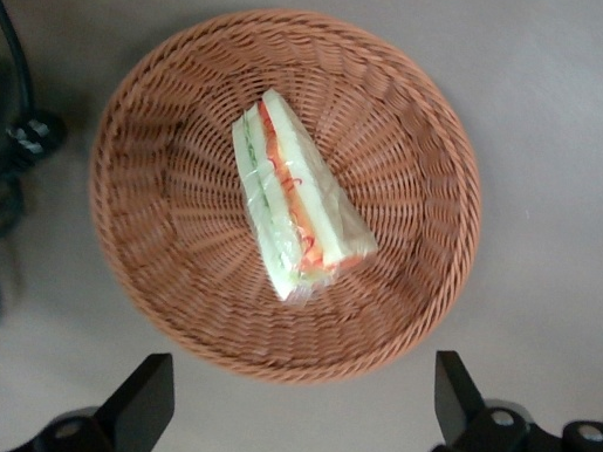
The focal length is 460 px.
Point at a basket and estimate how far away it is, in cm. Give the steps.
Location: (156, 247)
Edges: (90, 196), (479, 196)
Apparent span = 479 - 90 = 389 px
True span ≈ 29.4 cm
Distance from the camera = focal length · true span / apparent span = 460 · 29.4 / 389 = 34.8 cm
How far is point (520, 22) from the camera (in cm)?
34.8
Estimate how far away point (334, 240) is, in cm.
32.4
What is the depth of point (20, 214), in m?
0.406
